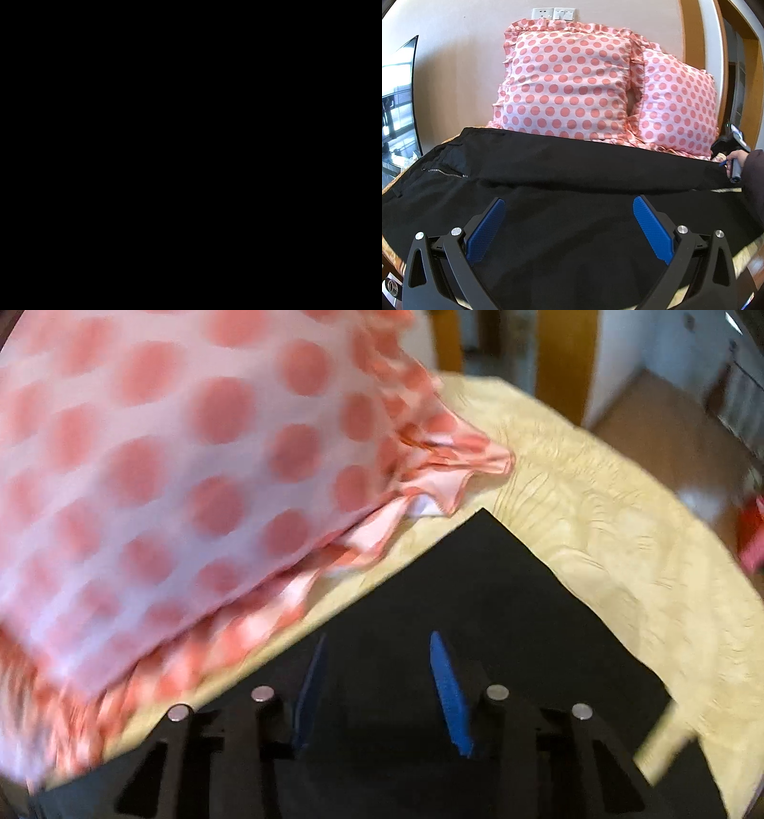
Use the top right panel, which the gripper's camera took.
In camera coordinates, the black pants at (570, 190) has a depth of 0.244 m.
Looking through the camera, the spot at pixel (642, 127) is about 0.489 m away.
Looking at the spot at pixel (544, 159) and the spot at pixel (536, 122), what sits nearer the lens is the spot at pixel (544, 159).
